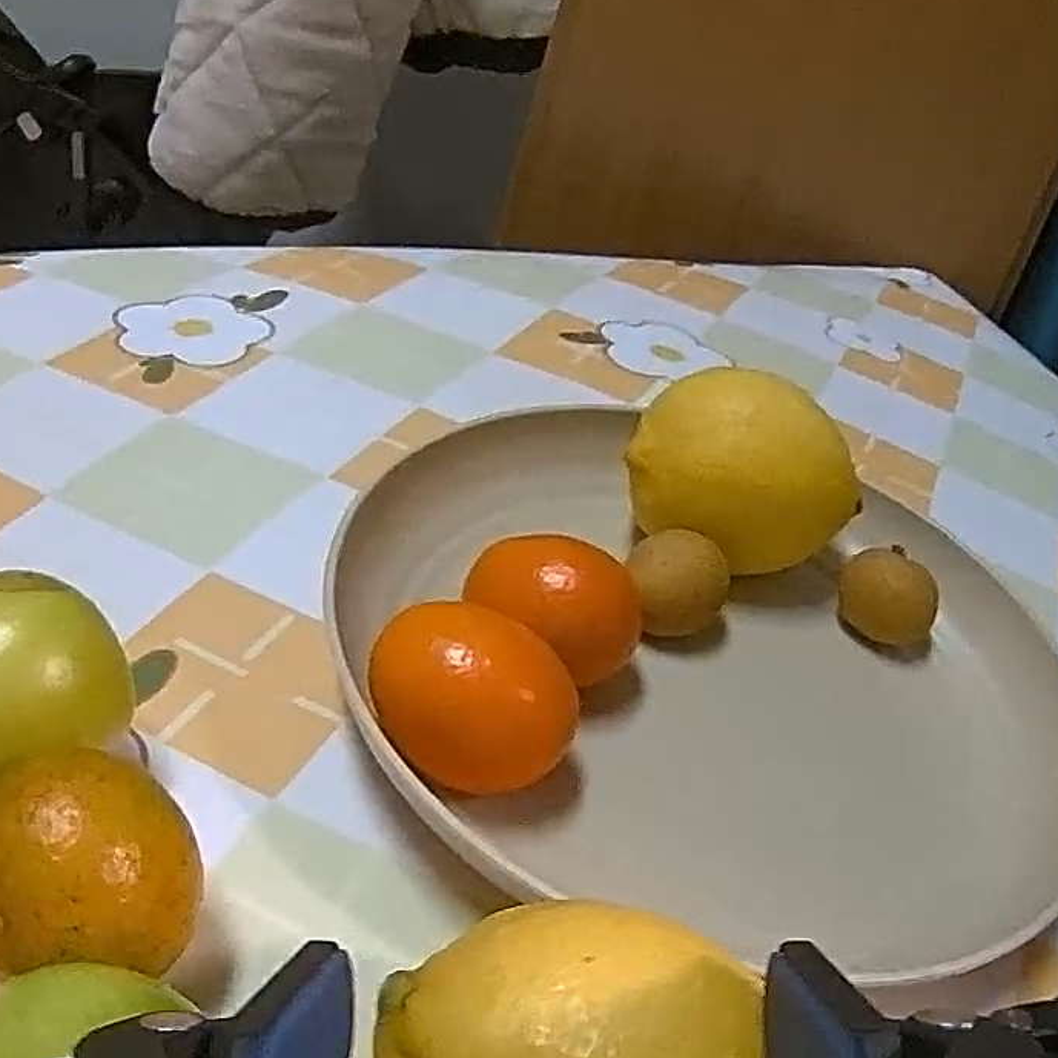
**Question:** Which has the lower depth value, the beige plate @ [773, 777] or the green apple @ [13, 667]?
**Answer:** green apple

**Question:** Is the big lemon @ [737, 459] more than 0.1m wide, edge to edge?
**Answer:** Nope

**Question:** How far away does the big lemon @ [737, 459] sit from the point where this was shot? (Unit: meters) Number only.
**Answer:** 0.287

